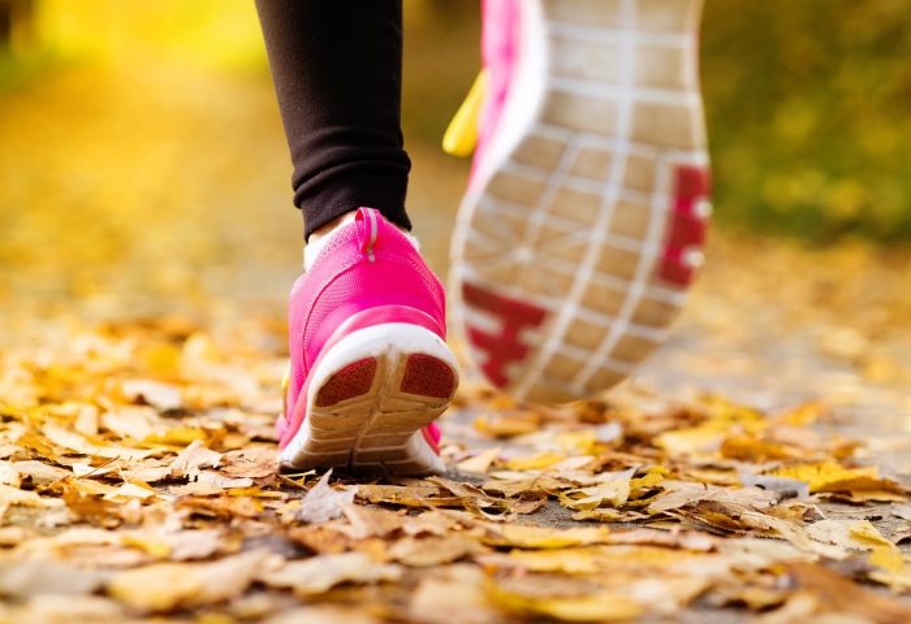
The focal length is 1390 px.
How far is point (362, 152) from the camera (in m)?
0.701
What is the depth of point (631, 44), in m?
0.907
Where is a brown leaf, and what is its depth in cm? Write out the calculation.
Pixel: (188, 583)
Edges: (109, 594), (279, 559)
Apparent size = √((279 − 109)² + (594 − 559)²) = 174 px
True size ≈ 7.0 cm
Distance from the camera = focal length × true size ÷ apparent size = 1390 × 7.0 ÷ 174 = 55.9 cm
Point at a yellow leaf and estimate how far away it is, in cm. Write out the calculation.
Pixel: (834, 477)
Edges: (771, 472), (894, 484)
Apparent size = √((894 − 771)² + (484 − 472)²) = 124 px
True size ≈ 7.0 cm
Distance from the camera = focal length × true size ÷ apparent size = 1390 × 7.0 ÷ 124 = 78.5 cm
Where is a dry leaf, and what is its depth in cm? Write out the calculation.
Pixel: (329, 573)
Edges: (259, 579), (400, 568)
Apparent size = √((400 − 259)² + (579 − 568)²) = 141 px
True size ≈ 5.9 cm
Distance from the camera = focal length × true size ÷ apparent size = 1390 × 5.9 ÷ 141 = 58.2 cm
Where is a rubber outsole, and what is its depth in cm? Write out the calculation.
Pixel: (375, 403)
Edges: (285, 471), (441, 341)
Apparent size = √((441 − 285)² + (471 − 341)²) = 203 px
True size ≈ 10.0 cm
Distance from the camera = focal length × true size ÷ apparent size = 1390 × 10.0 ÷ 203 = 68.5 cm
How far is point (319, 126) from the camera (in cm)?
70.5
